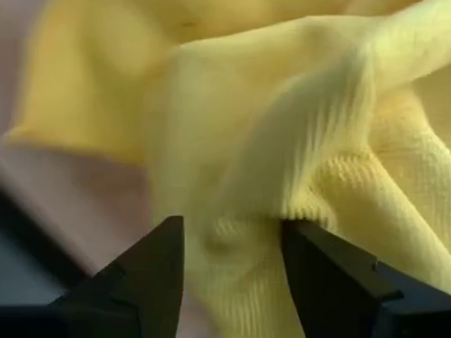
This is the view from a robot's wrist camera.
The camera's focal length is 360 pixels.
To center the bright yellow fluffy microfiber towel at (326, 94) on the gripper's axis, what sideways and vertical motion is required?
2.1 cm right; 4.1 cm up
camera to the bright yellow fluffy microfiber towel distance pls
9.5 cm
